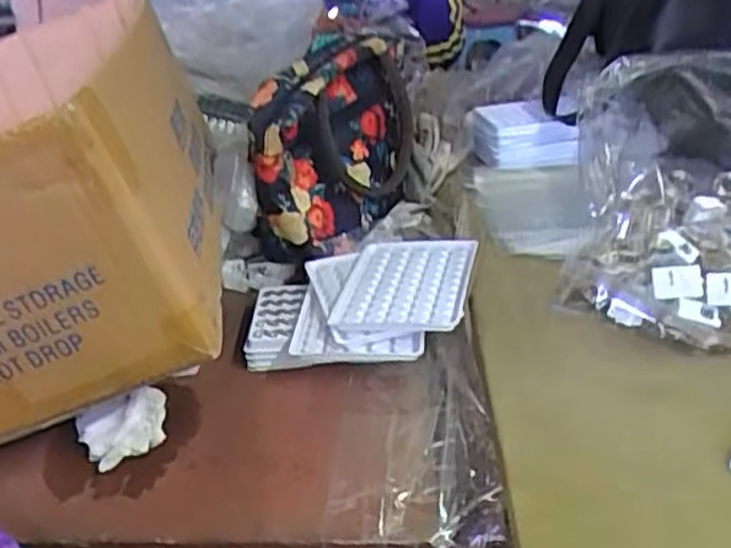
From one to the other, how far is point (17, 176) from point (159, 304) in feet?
0.34

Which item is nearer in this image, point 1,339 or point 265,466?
point 1,339

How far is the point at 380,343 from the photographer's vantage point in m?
0.55

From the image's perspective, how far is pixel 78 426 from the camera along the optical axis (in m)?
0.50

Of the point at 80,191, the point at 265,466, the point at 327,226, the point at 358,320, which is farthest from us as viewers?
the point at 327,226

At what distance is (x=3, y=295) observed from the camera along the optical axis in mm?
419

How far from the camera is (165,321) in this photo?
445 mm

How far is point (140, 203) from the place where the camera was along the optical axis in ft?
1.38

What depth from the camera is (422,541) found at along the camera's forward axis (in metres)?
0.42

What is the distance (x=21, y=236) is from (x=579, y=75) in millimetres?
611

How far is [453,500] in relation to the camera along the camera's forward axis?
1.467 feet

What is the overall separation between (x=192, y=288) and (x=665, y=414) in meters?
0.27

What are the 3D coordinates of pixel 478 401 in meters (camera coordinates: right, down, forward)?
(0.073, 0.082, 0.508)

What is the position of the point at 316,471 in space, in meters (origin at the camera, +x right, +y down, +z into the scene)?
(-0.030, 0.121, 0.478)

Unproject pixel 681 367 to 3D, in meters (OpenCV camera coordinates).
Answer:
(0.187, 0.056, 0.472)

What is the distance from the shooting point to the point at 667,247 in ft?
1.61

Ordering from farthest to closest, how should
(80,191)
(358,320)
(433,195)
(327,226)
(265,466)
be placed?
(433,195), (327,226), (358,320), (265,466), (80,191)

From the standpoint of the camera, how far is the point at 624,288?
50.3 centimetres

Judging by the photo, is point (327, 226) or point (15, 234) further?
point (327, 226)

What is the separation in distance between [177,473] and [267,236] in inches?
9.81

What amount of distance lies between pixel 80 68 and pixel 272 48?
20.2cm

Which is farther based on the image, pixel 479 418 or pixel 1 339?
pixel 479 418

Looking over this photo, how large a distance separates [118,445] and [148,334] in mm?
90
